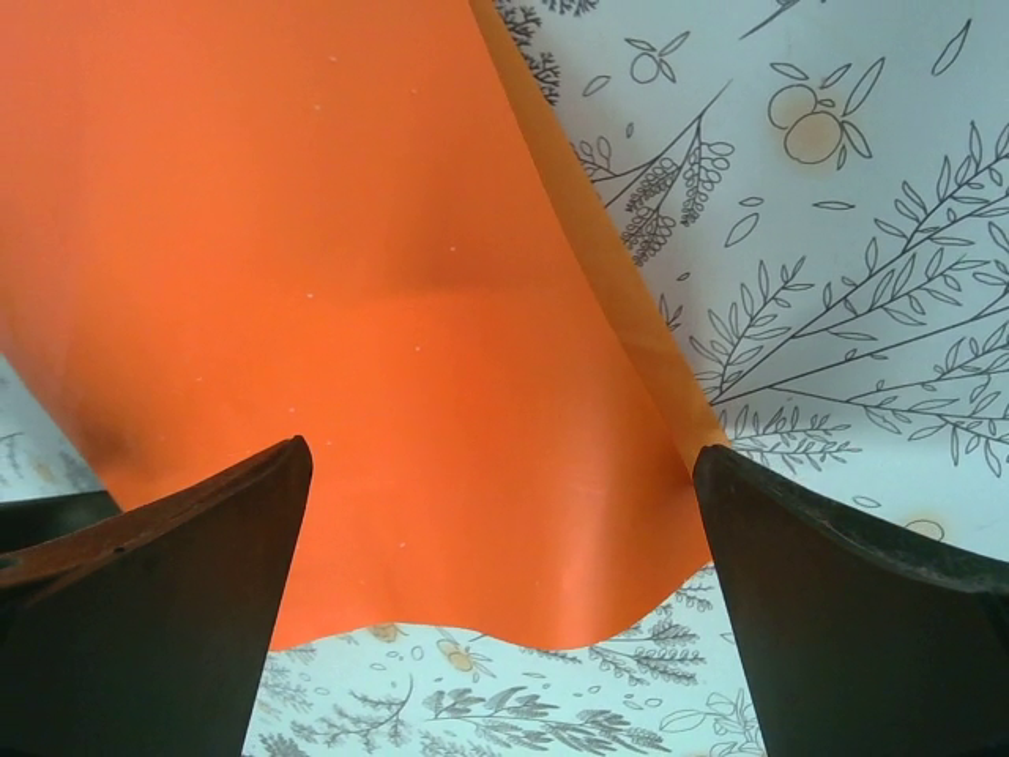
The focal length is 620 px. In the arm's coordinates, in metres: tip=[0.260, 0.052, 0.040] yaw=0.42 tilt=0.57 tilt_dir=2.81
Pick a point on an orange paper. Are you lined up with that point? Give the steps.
Orange paper: pixel (286, 220)
Going straight down, the gripper lands at: (544, 402)
Error right in the picture ≈ -0.084 m
Error up in the picture ≈ 0.041 m
Picture right, in the arm's axes = (cos(yaw), sin(yaw)) = (cos(0.42), sin(0.42)) = (0.913, 0.408)
Picture up, in the arm's axes = (-sin(yaw), cos(yaw)) = (-0.408, 0.913)
Move = error right · picture right + error up · picture up = -0.084 · (0.913, 0.408) + 0.041 · (-0.408, 0.913) = (-0.093, 0.003) m
New position = tip + move = (0.260, 0.052) + (-0.093, 0.003) = (0.167, 0.055) m
Length of the move = √((-0.093)² + 0.003²) = 0.093 m
Lined up (within 0.02 m)? 0.093 ≥ 0.02, so no
